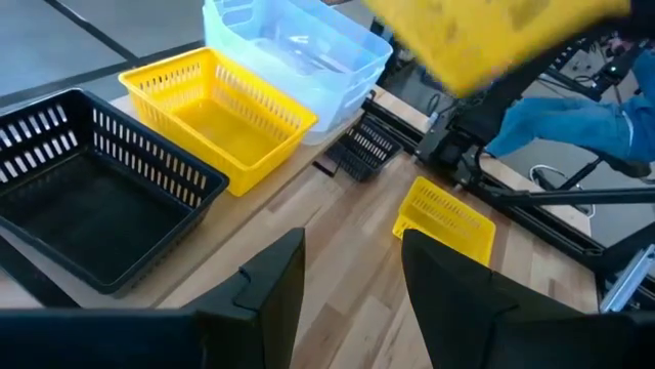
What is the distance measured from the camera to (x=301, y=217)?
513 mm

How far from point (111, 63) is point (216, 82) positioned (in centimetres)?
203.7

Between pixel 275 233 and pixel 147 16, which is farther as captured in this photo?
pixel 147 16

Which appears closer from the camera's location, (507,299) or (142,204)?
(507,299)

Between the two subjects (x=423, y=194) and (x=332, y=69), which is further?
(x=423, y=194)

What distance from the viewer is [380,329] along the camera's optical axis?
1.421 feet

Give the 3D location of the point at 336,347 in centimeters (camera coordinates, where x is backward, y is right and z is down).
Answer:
(-40.0, 0.8, 19.4)

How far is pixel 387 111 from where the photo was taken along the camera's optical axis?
2.514 feet

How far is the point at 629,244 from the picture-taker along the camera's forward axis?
597mm

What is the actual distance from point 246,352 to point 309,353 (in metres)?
0.378

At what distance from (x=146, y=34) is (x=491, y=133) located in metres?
2.420

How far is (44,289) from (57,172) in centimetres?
12.7

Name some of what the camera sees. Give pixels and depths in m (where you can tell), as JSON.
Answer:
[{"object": "black basket", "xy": [93, 206], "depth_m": 0.267}, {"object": "yellow basket", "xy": [220, 118], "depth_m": 0.383}, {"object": "clear basket", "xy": [298, 46]}]

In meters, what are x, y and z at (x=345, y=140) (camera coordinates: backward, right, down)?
(-0.666, 0.031, -0.093)

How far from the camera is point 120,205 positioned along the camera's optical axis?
27.4cm

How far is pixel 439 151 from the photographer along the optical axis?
69.0 centimetres

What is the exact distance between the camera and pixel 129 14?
7.600 feet

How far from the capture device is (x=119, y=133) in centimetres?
27.6
